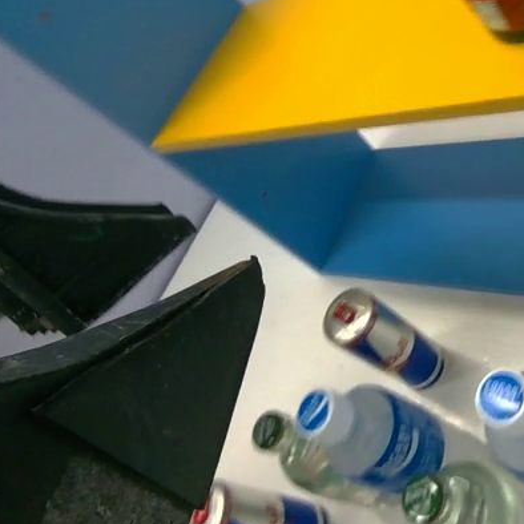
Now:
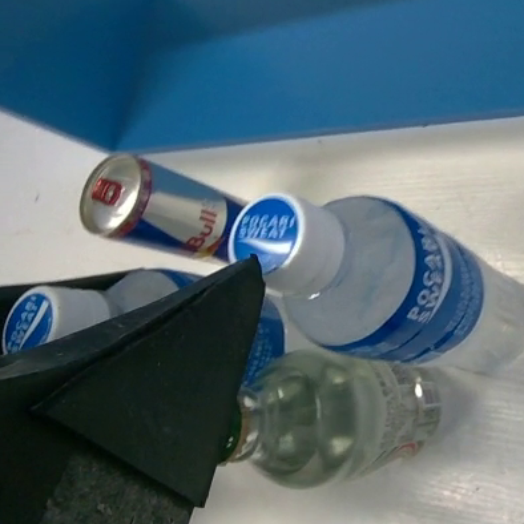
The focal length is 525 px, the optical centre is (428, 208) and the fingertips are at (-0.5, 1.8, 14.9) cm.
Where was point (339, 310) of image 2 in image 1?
out of view
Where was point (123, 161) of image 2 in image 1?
[359, 293]
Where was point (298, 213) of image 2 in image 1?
out of view
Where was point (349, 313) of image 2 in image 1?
out of view
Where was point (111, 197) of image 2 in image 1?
[348, 318]
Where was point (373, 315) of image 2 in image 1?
out of view
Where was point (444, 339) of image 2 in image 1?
out of view
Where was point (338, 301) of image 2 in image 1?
out of view
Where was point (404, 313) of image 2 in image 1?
out of view
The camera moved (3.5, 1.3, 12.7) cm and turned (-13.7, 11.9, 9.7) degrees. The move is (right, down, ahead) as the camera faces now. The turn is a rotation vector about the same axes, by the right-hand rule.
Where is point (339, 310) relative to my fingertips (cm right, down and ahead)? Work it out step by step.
Same point in image 1: out of view, so can't triangulate
Depth by eye ≈ 16.7 cm
Right of the camera = (x − centre x) × depth ÷ focal length = (339 − 428) × 16.7 ÷ 525 = -2.8 cm
Down from the camera = (y − centre y) × depth ÷ focal length = (310 − 208) × 16.7 ÷ 525 = 3.2 cm
Offset = (right, down, depth) − fingertips = (-2.8, 3.2, 16.7) − (-0.5, 1.8, 14.9) = (-2.3, 1.4, 1.8) cm
Between the fingers? no
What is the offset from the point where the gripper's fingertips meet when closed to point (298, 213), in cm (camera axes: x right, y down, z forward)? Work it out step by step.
Same point in image 1: out of view, so can't triangulate
Depth by eye ≈ 15.0 cm
Right of the camera = (x − centre x) × depth ÷ focal length = (298 − 428) × 15.0 ÷ 525 = -3.7 cm
Down from the camera = (y − centre y) × depth ÷ focal length = (213 − 208) × 15.0 ÷ 525 = 0.1 cm
Offset = (right, down, depth) − fingertips = (-3.7, 0.1, 15.0) − (-0.5, 1.8, 14.9) = (-3.2, -1.7, 0.1) cm
Between the fingers? maybe
